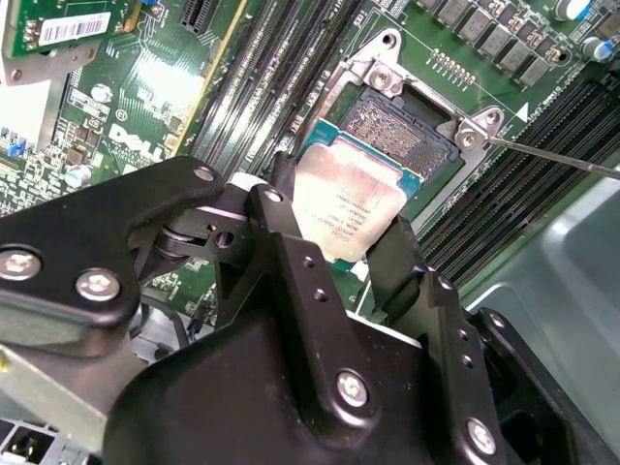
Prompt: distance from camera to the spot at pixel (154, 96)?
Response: The camera sees the spot at pixel (154, 96) at a depth of 6.6 in.

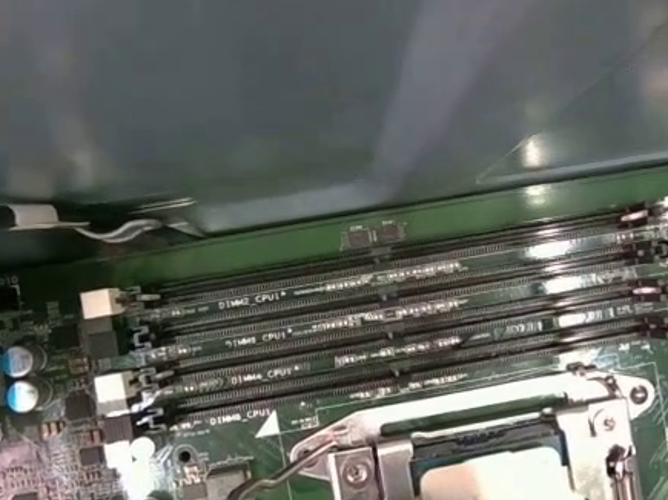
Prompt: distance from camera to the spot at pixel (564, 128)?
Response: The camera sees the spot at pixel (564, 128) at a depth of 4.6 in.

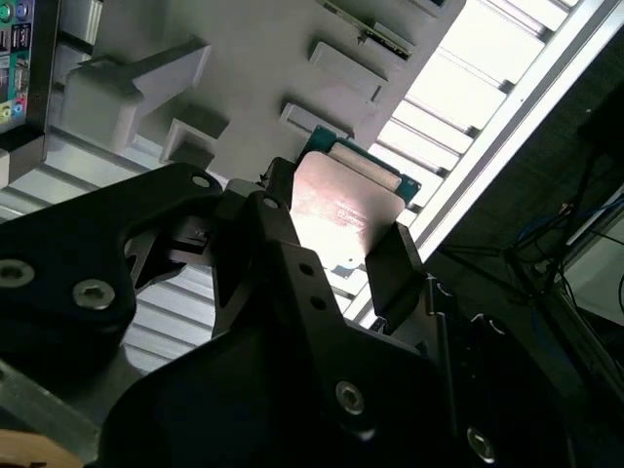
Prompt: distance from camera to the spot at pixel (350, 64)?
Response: The camera sees the spot at pixel (350, 64) at a depth of 10.6 in.

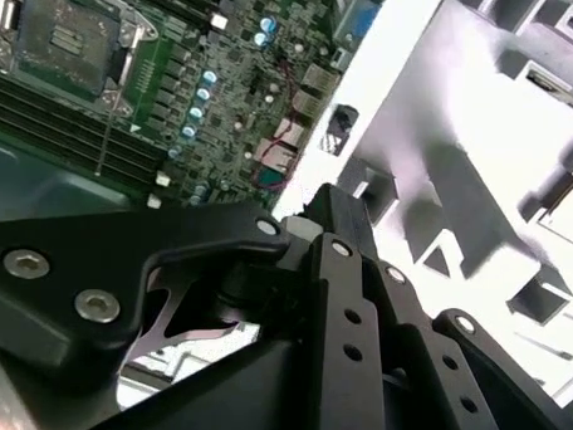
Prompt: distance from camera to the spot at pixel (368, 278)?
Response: The camera sees the spot at pixel (368, 278) at a depth of 5.0 in.

